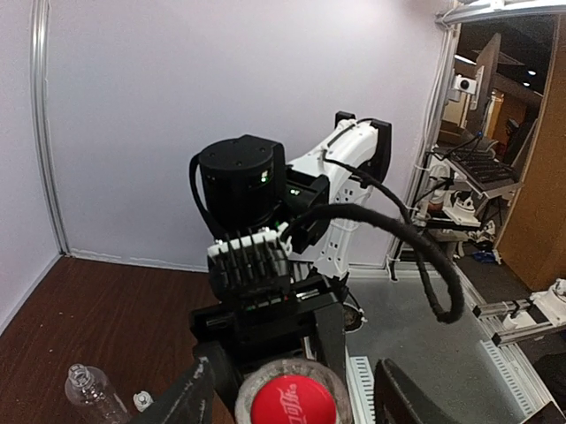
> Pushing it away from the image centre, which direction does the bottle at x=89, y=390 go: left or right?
Left.
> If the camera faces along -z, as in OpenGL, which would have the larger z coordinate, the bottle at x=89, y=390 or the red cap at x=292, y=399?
The red cap.
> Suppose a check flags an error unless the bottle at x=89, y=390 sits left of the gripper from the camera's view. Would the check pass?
Yes.
